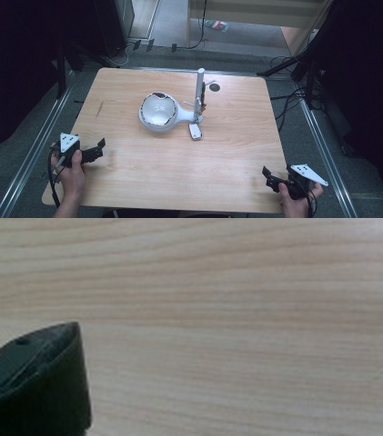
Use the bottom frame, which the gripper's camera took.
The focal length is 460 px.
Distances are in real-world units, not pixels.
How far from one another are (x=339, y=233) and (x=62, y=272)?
0.113 m

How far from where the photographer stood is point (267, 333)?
0.497 feet

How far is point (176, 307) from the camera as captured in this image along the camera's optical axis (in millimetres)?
169

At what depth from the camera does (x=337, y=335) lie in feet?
0.469

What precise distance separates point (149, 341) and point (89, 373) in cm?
2.2

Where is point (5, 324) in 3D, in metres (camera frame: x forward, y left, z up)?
(0.188, 0.069, 0.001)

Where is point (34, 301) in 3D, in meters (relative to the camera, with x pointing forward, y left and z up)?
(0.191, 0.059, 0.010)

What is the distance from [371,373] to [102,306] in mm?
101

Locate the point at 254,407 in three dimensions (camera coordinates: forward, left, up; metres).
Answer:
(0.137, -0.019, -0.024)

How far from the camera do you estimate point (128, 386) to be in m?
0.155

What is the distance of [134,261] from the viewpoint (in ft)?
0.625

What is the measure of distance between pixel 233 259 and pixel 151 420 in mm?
69

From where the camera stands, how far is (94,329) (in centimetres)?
17.4

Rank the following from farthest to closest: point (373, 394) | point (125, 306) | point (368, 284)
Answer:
1. point (125, 306)
2. point (368, 284)
3. point (373, 394)

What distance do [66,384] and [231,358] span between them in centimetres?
7.3

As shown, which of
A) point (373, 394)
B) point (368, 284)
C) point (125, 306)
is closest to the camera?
point (373, 394)

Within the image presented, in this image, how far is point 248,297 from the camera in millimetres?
163

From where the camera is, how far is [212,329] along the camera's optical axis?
0.159m

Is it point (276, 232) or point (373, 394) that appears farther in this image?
point (276, 232)

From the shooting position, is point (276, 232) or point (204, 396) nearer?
point (204, 396)

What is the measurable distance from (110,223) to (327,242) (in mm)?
96

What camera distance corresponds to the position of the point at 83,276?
193 millimetres
